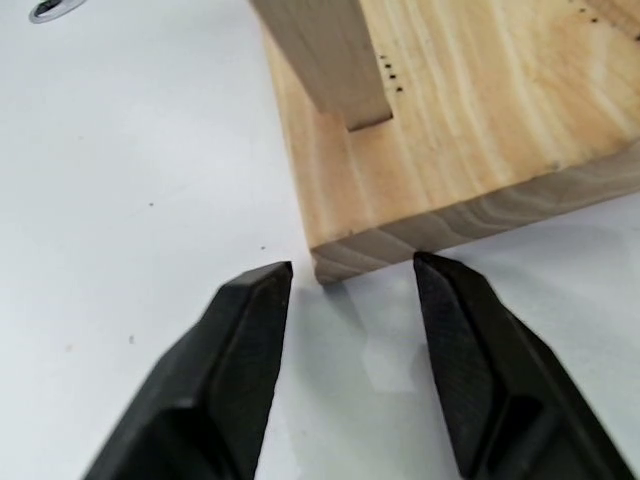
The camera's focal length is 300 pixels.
The distance from the camera to the spot at pixel (374, 217) is nine centimetres.
The distance from the camera to the spot at pixel (309, 48) is seven centimetres.
The distance from the camera to the spot at pixel (467, 50) is ten centimetres.
The distance from the camera to the spot at pixel (526, 39) is ten centimetres.
The distance from the camera to the spot at pixel (590, 268) is nine centimetres.
The distance from the camera to the spot at pixel (422, 250) is ten centimetres.
The range from the camera to the spot at pixel (376, 178) is nine centimetres.
